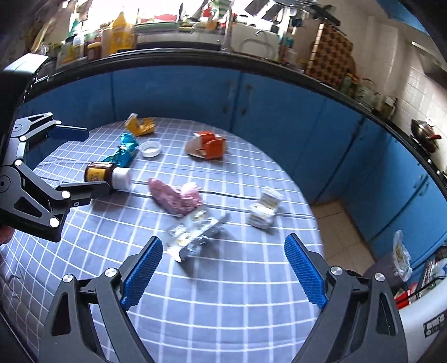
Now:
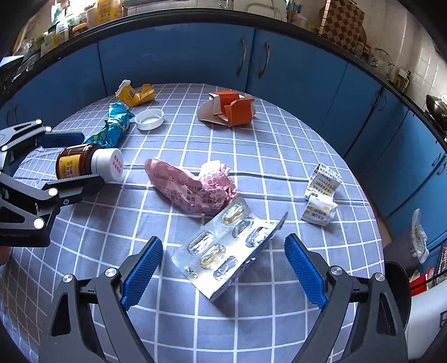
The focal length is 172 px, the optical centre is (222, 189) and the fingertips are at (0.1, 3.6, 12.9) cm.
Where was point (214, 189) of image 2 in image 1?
[188, 198]
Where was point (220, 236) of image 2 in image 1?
[189, 227]
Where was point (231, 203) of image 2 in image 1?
[199, 209]
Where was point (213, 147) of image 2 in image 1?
[193, 173]
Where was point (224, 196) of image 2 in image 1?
[194, 204]
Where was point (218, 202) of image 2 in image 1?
[190, 207]
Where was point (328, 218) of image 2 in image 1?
[265, 223]
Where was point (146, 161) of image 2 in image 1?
[147, 179]
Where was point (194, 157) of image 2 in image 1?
[179, 179]
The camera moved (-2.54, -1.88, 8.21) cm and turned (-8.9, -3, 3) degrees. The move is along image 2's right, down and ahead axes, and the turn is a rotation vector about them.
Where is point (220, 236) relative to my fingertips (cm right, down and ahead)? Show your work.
Same point in image 1: (189, 227)
Lens distortion: small
Corrected for the turn = (189, 227) rotated by (8.9, 3, -3) degrees = (200, 201)
Parallax in y = 201 - 236 = -35 px
Pixels from centre = 201 - 189 = 12 px
Depth = (focal length * move down - pixels from centre * move ahead) / parallax = (172 * (-1.88) - 12 * 8.21) / (-35) = (-323.36 - 98.52) / (-35) = -421.88 / (-35) = 12.1 cm
Right of the camera = (x - centre x) * depth / focal length = (220 - 222) * 12.1 / 172 = -0.1 cm
Down from the camera = (y - centre y) * depth / focal length = (236 - 189) * 12.1 / 172 = 3.3 cm
From the fingertips = (right, down, depth) - fingertips = (-0.1, 3.3, 12.1) - (0.1, 3.6, 12.9) = (-0.2, -0.3, -0.8) cm
Between the fingers? yes
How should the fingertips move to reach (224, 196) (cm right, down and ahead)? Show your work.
Same point in image 1: (194, 204)
Lens distortion: small
Corrected for the turn = (194, 204) rotated by (8.9, 3, -3) degrees = (203, 178)
Parallax in x = 203 - 224 = -21 px
Pixels from centre = 203 - 222 = -19 px
Depth = (focal length * move right - pixels from centre * move ahead) / parallax = (172 * (-2.54) - (-19) * 8.21) / (-21) = (-436.88 - (-155.99)) / (-21) = -280.89 / (-21) = 13.4 cm
Right of the camera = (x - centre x) * depth / focal length = (224 - 222) * 13.4 / 172 = 0.2 cm
Down from the camera = (y - centre y) * depth / focal length = (196 - 189) * 13.4 / 172 = 0.5 cm
From the fingertips = (right, down, depth) - fingertips = (0.2, 0.5, 13.4) - (0.1, 3.6, 12.9) = (0.1, -3.1, 0.5) cm
Between the fingers? no
